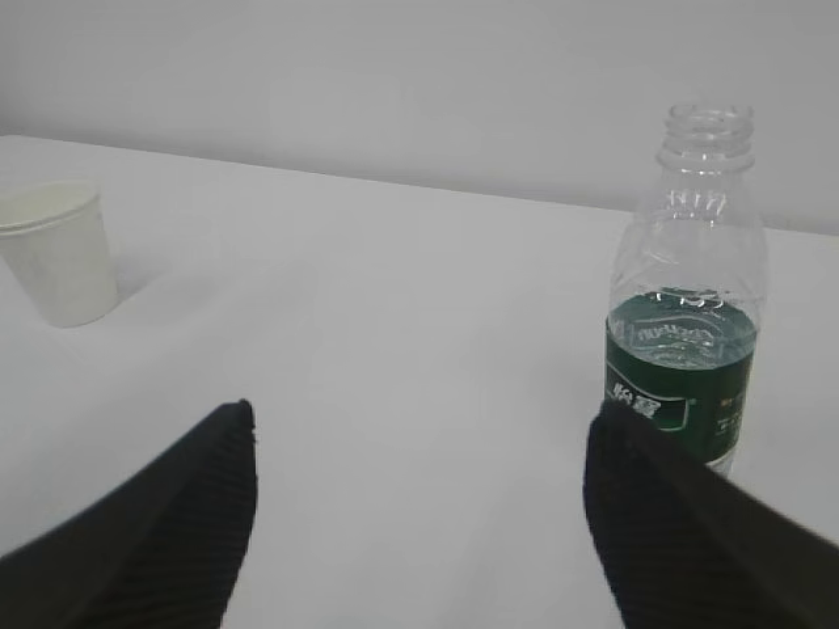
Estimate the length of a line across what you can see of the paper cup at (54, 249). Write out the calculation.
Actual span: about 10.2 cm
Edges: (41, 184), (70, 326)
Apparent span = sqrt((70 - 41)^2 + (326 - 184)^2) = 145 px
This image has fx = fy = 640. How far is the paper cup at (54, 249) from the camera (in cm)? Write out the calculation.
Depth = focal length * actual span / apparent span = 640 * 10.2 / 145 = 45.0 cm
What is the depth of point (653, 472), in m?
0.091
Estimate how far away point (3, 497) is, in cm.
31.8
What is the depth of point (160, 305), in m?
0.461
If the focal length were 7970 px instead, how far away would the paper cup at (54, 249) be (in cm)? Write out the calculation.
Depth = focal length * actual span / apparent span = 7970 * 10.2 / 145 = 560.6 cm
